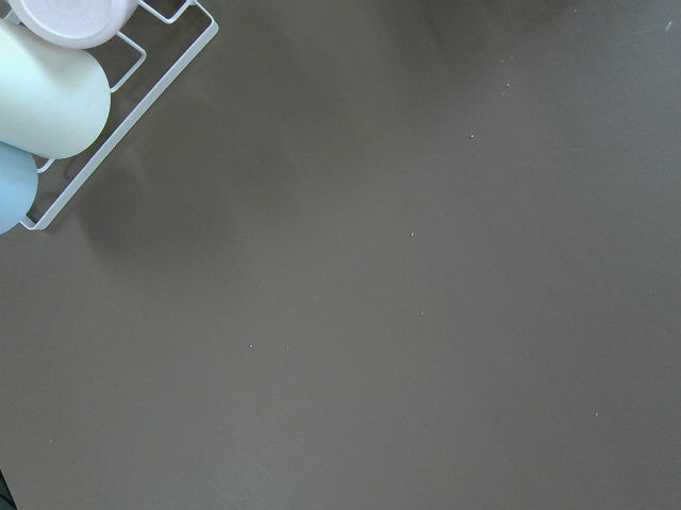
1. Estimate the camera's range to the spot at pixel [294, 189]. [inches] Number only.
16
2. How far does the camera sit from the spot at pixel [188, 199]? [inches] Number only.
16
3. Distance, the spot at pixel [537, 233] to the spot at pixel [294, 189]? [inches] Number only.
8
4. Could you tell me how far apart the spot at pixel [188, 199] and the spot at pixel [439, 68] really are? [inches] Number only.
9
